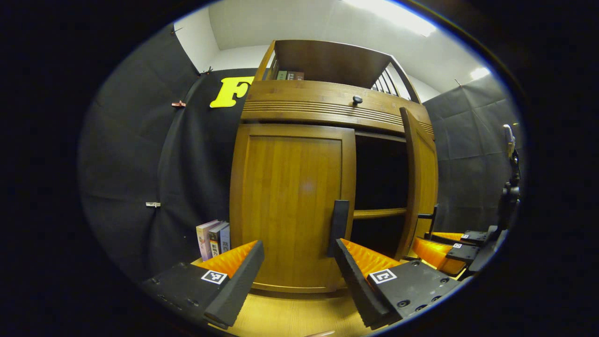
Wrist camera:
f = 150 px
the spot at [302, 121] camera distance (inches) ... 12.6
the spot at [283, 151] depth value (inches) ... 12.0
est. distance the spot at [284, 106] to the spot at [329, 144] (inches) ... 5.8
